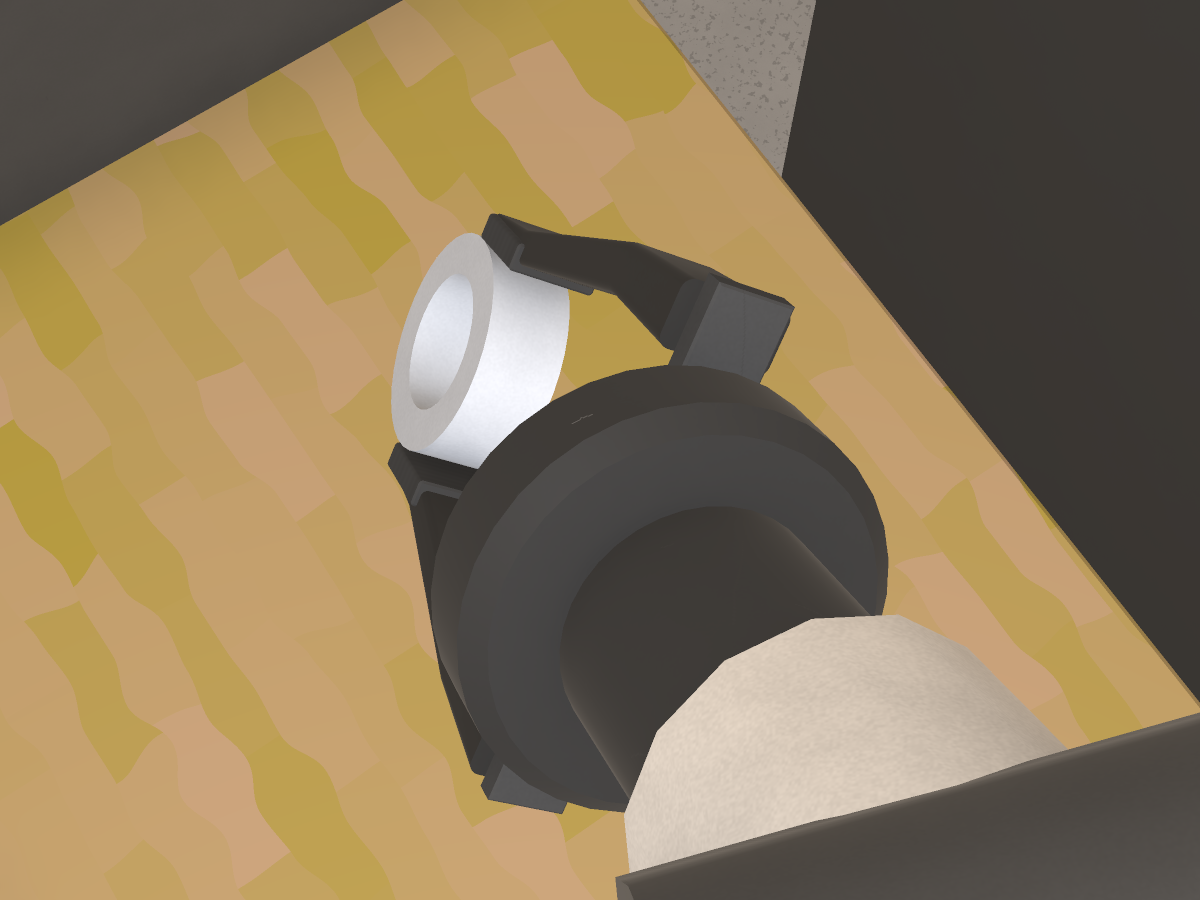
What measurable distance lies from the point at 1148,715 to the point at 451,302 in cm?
32.7

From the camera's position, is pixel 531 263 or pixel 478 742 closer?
pixel 478 742

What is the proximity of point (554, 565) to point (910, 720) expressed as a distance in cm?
8.9

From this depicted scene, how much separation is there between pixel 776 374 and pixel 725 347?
1.213 feet

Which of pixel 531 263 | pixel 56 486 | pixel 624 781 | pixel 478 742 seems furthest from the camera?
pixel 56 486

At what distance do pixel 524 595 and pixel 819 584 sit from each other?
0.169ft

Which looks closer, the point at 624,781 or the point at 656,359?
the point at 624,781

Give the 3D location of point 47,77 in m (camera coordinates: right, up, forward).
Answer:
(-0.185, 0.125, 0.706)

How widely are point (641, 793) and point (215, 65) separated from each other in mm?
512

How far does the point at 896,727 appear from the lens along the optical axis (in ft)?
0.919

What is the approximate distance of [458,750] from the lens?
695 mm

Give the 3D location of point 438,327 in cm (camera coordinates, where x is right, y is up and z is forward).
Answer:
(-3.8, 2.9, 49.3)

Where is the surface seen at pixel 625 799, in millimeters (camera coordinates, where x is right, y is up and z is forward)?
(5, -63, 378)

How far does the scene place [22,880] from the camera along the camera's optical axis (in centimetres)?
67.7

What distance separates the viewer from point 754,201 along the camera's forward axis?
76.9 cm

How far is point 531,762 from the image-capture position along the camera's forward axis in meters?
0.368

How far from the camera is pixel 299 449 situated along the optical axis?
0.732 m

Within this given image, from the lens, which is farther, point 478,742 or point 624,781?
point 478,742

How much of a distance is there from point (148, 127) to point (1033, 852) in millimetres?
591

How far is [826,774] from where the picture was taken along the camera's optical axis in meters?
0.276

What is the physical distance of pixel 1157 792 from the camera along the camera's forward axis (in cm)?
24.6

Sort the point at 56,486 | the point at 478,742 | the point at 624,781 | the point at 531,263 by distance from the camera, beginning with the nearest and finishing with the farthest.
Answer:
1. the point at 624,781
2. the point at 478,742
3. the point at 531,263
4. the point at 56,486

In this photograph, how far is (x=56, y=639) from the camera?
0.706m
